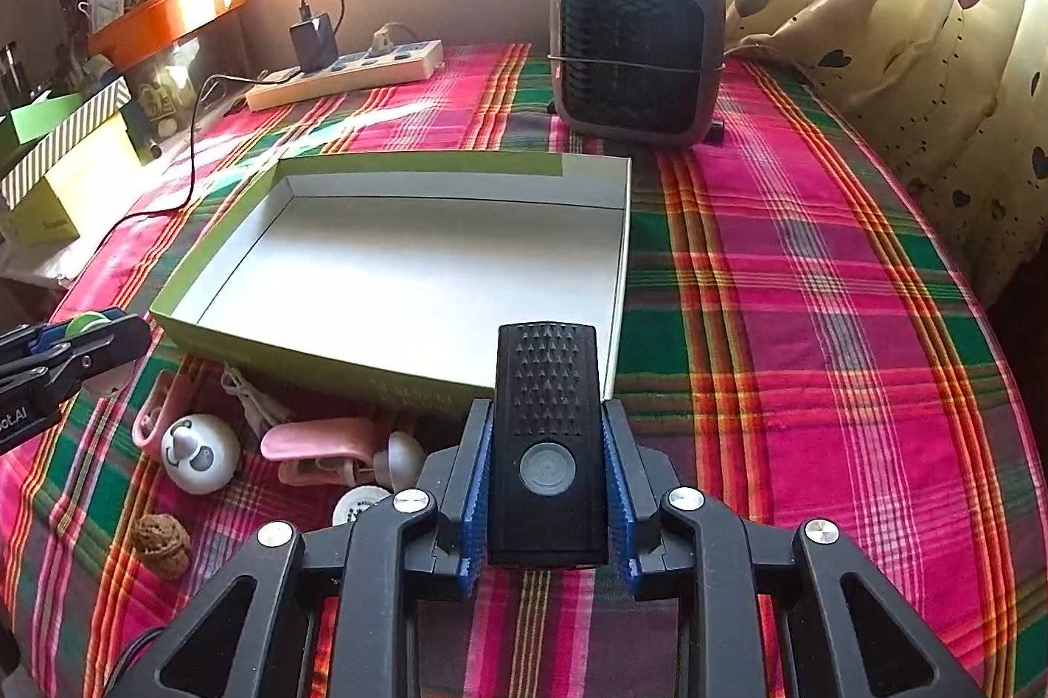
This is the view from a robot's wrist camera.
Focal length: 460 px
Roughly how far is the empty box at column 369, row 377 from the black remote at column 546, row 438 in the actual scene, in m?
Estimated: 0.085m.
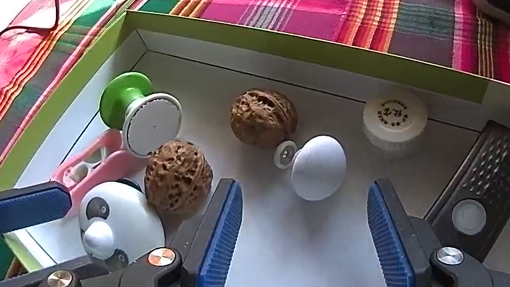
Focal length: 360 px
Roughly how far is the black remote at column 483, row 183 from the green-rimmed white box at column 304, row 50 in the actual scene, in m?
Estimated: 0.094m.
